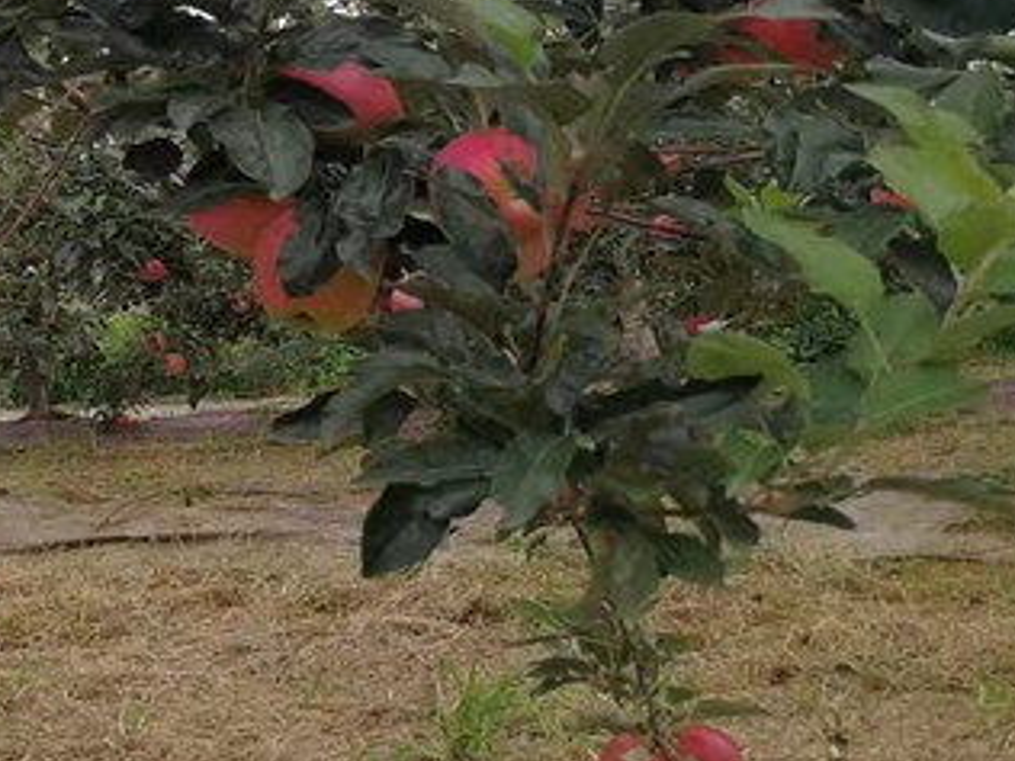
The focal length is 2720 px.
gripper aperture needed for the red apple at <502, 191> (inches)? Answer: Looks like 3.0 inches.
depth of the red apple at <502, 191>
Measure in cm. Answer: Looks like 134.9 centimeters.
